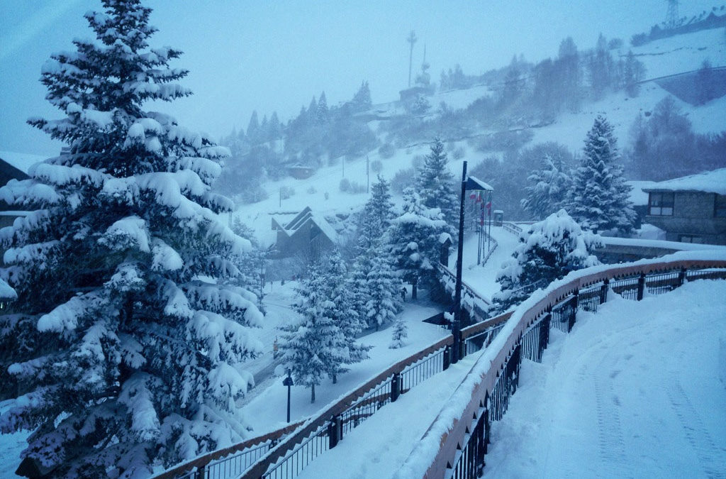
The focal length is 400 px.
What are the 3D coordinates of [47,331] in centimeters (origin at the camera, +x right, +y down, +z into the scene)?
(-638, 185, 804)

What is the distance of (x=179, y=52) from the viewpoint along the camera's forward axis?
1062 cm

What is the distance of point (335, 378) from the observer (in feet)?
82.5

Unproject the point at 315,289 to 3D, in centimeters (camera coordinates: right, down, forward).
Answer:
(-296, 311, 2458)

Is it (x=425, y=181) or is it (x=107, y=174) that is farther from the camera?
(x=425, y=181)

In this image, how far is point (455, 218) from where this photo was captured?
4775 centimetres

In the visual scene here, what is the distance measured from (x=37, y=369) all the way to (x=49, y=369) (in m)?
0.20

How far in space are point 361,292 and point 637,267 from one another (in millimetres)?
19815

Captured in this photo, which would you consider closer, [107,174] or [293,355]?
[107,174]

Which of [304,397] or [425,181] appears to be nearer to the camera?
[304,397]

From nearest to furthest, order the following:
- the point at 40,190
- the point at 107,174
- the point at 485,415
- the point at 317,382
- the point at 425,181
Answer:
the point at 485,415
the point at 40,190
the point at 107,174
the point at 317,382
the point at 425,181

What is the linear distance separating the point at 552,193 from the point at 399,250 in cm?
2609

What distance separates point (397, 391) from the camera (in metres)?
10.5

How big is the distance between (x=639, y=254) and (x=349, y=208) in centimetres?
5532

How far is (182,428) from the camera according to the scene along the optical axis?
942 centimetres

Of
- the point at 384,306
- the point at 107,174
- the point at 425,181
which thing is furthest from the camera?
the point at 425,181

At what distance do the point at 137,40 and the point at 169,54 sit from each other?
75cm

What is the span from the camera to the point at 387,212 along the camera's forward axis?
43.6m

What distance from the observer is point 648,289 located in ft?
51.7

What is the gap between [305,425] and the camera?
8.70m

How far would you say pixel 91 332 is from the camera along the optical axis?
8.23 meters

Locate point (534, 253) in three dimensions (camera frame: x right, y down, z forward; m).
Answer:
(7.91, 0.66, 18.38)

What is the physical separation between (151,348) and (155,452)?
2346 millimetres
